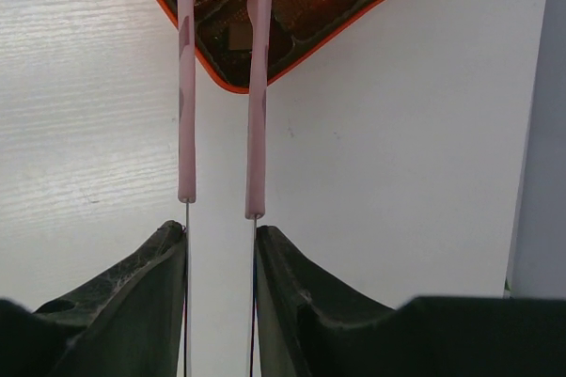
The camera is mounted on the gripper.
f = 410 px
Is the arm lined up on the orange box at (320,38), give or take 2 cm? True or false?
false
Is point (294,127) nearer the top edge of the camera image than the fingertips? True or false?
true
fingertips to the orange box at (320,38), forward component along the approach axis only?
11.5 cm
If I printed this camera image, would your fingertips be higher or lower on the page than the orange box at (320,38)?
lower
